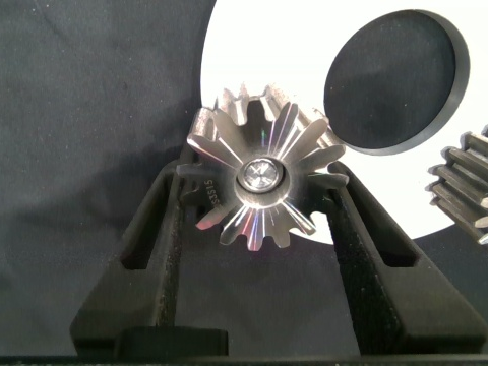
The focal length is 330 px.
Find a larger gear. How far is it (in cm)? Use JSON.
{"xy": [263, 182], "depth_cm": 10.2}
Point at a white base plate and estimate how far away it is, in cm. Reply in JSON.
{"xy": [319, 61], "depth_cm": 11.4}
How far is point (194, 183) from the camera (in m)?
0.102
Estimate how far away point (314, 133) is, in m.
0.094
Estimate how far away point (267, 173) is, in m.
0.101
